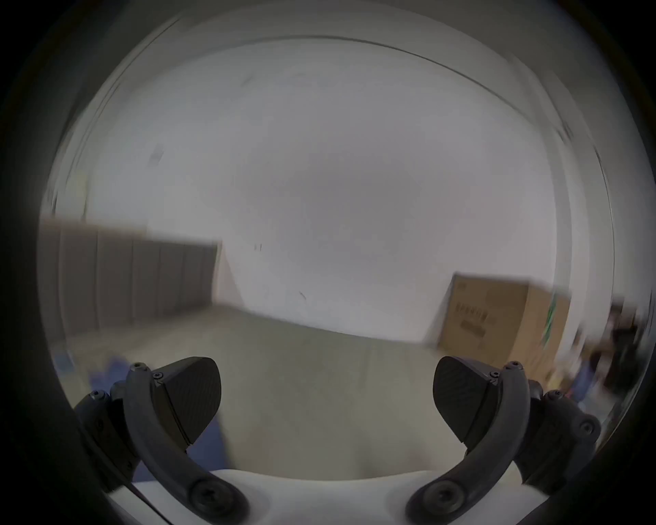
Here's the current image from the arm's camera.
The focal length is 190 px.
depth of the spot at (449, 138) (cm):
107.1
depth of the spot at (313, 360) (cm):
76.3
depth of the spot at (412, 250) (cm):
109.8
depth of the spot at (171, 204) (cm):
119.0
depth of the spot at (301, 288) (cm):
113.3
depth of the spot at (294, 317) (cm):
113.1
